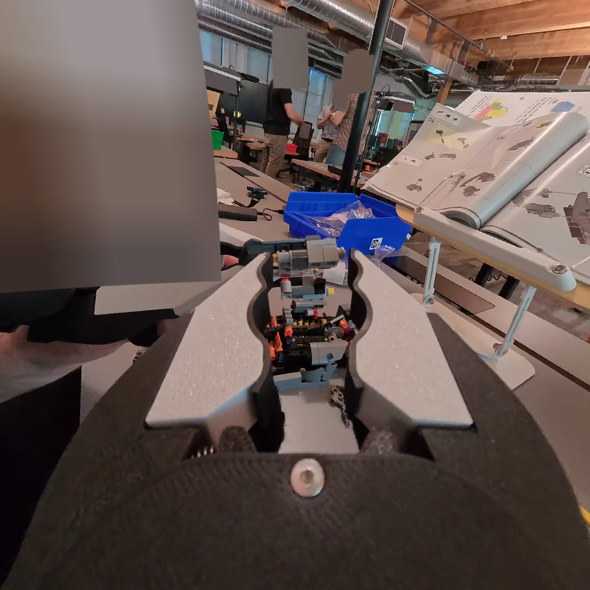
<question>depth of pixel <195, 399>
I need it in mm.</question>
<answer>about 69 millimeters</answer>
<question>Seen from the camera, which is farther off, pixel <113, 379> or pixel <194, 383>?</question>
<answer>pixel <113, 379></answer>
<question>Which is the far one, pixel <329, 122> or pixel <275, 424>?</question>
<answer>pixel <329, 122></answer>
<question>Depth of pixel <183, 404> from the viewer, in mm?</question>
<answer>about 68 millimeters</answer>
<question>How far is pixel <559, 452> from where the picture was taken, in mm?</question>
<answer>about 300 millimeters</answer>
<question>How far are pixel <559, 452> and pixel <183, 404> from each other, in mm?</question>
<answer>about 415 millimeters</answer>
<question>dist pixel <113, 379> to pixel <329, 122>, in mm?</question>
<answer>about 3759 millimeters</answer>
